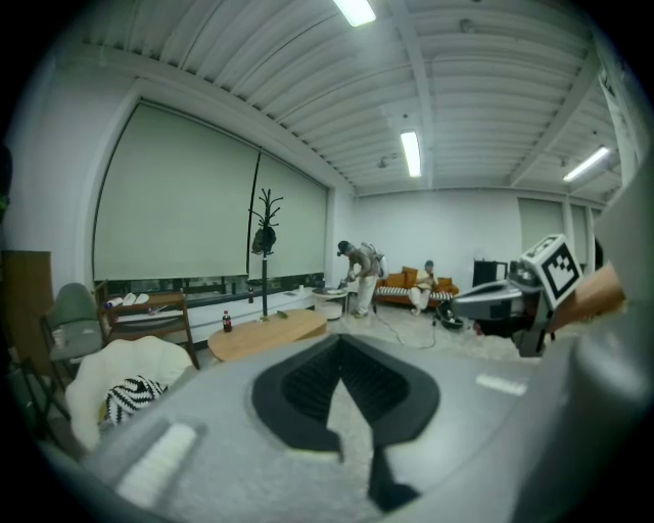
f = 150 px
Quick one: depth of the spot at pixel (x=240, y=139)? Approximately 1.532 metres.
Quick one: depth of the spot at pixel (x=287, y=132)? Approximately 1.874 metres.
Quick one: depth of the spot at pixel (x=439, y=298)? Approximately 2.439 metres.
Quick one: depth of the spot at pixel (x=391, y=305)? Approximately 3.129 metres.
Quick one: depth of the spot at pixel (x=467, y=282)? Approximately 2.694 metres.
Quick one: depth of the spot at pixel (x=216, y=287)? Approximately 2.346 metres.
